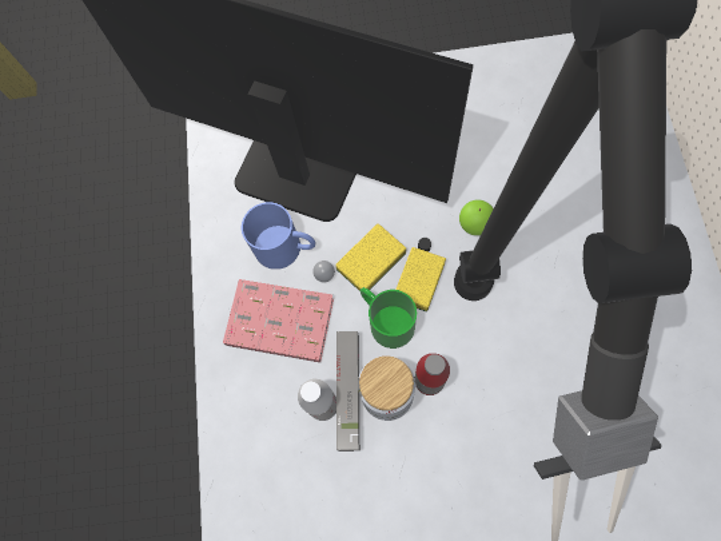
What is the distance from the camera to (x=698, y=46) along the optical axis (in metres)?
1.08

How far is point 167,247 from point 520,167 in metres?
1.65

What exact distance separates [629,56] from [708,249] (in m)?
0.86

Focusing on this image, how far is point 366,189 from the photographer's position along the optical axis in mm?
1195

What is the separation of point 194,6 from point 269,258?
0.43 metres

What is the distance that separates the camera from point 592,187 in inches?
46.07

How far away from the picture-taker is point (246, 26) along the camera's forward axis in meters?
0.83

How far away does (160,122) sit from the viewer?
2.23m

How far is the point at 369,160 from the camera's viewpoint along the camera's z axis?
105.7cm

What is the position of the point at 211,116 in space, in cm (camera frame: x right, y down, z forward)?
(-27.3, -28.1, 113.3)

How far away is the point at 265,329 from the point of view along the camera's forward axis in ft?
3.57

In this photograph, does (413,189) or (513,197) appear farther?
(413,189)

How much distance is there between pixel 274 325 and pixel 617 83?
2.587ft

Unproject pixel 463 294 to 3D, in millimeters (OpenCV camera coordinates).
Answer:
(182, 42, 1090)

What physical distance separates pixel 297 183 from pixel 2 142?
5.276ft

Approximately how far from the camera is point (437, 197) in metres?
1.08

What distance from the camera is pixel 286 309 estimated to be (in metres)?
1.10

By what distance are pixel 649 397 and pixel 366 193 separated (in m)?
0.61

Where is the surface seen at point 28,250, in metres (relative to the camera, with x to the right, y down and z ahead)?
(-1.135, -0.069, 2.090)
